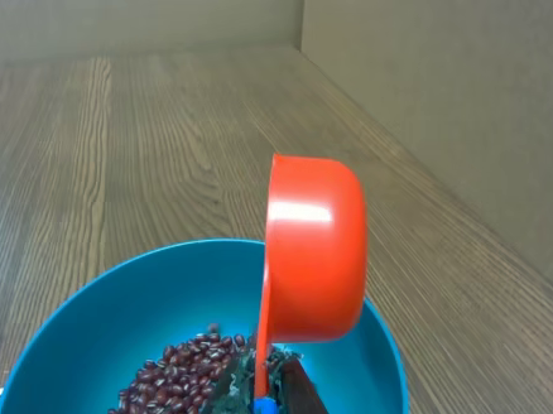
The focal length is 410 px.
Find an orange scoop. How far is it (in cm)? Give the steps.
Position in the image: (313, 285)
Edges: (264, 275), (363, 283)
Span in the image = √((363 − 264)² + (283 − 275)²) = 99 px
Actual span ≈ 2.9 cm
Depth = focal length × actual span ÷ span in the image = 410 × 2.9 ÷ 99 = 12.0 cm
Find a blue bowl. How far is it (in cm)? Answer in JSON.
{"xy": [187, 285], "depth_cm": 24.7}
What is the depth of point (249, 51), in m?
0.855
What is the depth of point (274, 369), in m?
0.084
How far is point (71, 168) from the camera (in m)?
0.489
